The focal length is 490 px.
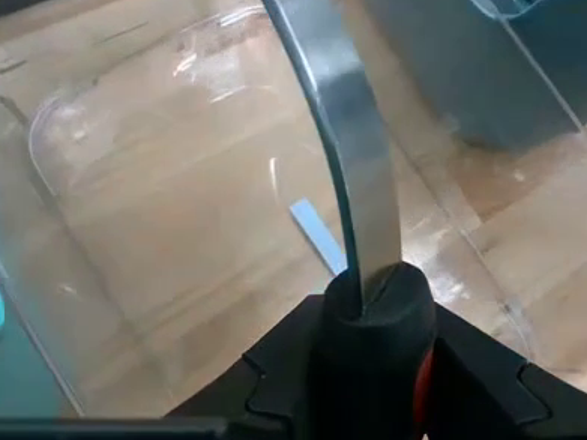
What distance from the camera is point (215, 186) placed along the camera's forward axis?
21.9 cm

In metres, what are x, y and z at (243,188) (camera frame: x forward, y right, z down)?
(0.221, -0.022, -0.014)

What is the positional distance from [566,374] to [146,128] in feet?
0.75

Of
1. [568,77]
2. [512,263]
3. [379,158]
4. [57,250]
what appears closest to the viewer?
[379,158]

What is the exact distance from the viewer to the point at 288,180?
0.740ft

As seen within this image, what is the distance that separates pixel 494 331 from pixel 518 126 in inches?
3.72

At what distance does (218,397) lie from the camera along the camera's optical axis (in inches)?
2.46

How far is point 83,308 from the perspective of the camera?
0.20 meters

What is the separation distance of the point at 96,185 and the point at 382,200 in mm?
167

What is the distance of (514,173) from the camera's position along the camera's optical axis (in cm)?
24.7

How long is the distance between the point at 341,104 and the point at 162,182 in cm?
15.8

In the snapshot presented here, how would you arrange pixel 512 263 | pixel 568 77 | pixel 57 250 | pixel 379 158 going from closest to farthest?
pixel 379 158 < pixel 568 77 < pixel 57 250 < pixel 512 263

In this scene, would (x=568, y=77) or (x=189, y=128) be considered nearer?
(x=568, y=77)

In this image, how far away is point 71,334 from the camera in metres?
0.19

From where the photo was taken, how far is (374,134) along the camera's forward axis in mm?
73

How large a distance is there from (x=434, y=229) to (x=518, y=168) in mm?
61

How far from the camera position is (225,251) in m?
0.21

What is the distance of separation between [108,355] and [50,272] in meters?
0.04

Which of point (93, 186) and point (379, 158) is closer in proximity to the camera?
point (379, 158)

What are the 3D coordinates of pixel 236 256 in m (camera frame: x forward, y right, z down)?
(0.212, -0.024, 0.016)

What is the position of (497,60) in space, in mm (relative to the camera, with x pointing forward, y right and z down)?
(179, 76, -59)

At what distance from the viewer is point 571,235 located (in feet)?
0.80

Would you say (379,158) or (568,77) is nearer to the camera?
(379,158)
